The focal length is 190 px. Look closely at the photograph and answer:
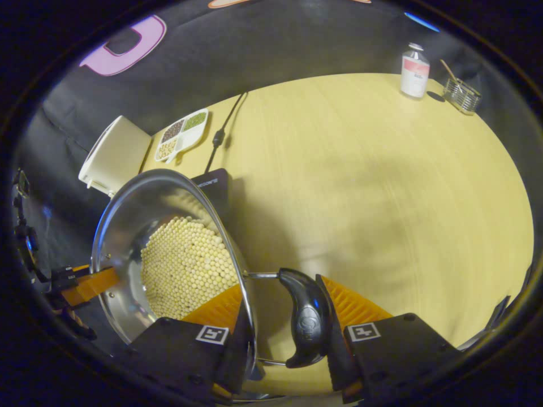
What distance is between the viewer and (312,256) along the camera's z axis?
7.91 inches

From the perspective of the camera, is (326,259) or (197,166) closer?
(326,259)

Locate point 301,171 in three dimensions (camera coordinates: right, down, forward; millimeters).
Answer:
(42, -53, 255)

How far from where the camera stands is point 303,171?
0.254 m

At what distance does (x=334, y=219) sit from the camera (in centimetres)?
21.2

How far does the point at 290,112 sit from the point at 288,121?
0.105 ft

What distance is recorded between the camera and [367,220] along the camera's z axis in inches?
7.80

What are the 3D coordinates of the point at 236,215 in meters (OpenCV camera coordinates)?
(-0.050, 0.019, 0.256)

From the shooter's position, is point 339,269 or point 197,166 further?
point 197,166

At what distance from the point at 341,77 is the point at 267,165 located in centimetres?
37.8

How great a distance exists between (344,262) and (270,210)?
0.122m

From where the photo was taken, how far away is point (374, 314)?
0.236ft

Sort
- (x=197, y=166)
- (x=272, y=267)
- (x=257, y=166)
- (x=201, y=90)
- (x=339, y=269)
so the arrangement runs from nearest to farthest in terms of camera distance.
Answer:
1. (x=339, y=269)
2. (x=272, y=267)
3. (x=257, y=166)
4. (x=197, y=166)
5. (x=201, y=90)

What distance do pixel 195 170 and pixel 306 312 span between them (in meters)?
0.318

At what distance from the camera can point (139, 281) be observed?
195 mm

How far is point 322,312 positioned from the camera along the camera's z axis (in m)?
0.080

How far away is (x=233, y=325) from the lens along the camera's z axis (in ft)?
0.243

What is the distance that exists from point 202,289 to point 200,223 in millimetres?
85

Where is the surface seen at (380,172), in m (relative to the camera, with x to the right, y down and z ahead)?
(0.152, -0.050, 0.218)

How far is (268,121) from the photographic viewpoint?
1.071 feet

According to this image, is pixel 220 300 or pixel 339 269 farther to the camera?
pixel 339 269

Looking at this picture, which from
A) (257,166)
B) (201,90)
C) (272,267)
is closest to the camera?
(272,267)

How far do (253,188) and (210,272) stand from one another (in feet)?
0.488
